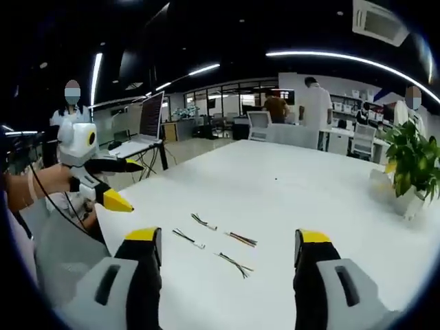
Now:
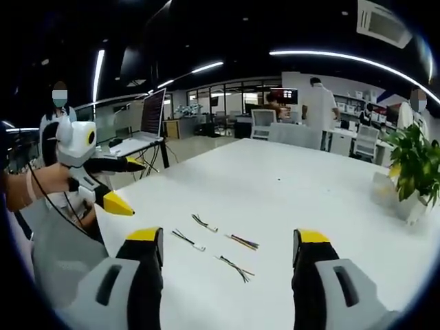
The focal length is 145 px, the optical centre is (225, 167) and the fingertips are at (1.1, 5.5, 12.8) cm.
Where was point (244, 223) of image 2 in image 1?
[242, 221]
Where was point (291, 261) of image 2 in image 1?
[292, 261]
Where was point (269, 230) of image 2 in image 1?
[267, 228]
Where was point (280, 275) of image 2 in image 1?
[279, 270]
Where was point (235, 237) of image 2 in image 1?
[234, 234]
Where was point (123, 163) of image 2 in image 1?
[122, 163]
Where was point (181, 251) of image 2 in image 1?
[181, 249]
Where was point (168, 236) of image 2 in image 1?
[167, 235]
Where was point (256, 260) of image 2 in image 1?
[255, 256]
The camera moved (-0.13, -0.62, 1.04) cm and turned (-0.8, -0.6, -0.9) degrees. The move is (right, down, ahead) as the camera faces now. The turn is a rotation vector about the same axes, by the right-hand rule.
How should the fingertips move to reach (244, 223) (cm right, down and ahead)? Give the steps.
Match in image 1: (242, 221)
Lens distortion: small
Without the rotation = (242, 221) rotated by (0.8, 0.6, 0.9) degrees = (243, 219)
Shift in y = 219 - 223 = -4 px, too small to triangulate
Estimated depth ≈ 34.0 cm
Right of the camera ≈ 4.8 cm
Down from the camera ≈ 14.1 cm
From the fingertips = (right, down, depth) - fingertips = (4.8, 14.1, 34.0) - (1.1, 5.5, 12.8) = (3.7, 8.6, 21.2) cm
Is that point where the fingertips would close? no
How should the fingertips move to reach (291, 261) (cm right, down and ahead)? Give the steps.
Match in image 1: (292, 261)
Lens distortion: too large to triangulate
Estimated depth ≈ 22.3 cm
Right of the camera ≈ 13.2 cm
Down from the camera ≈ 18.9 cm
From the fingertips = (right, down, depth) - fingertips = (13.2, 18.9, 22.3) - (1.1, 5.5, 12.8) = (12.1, 13.4, 9.5) cm
Is that point where the fingertips would close? no
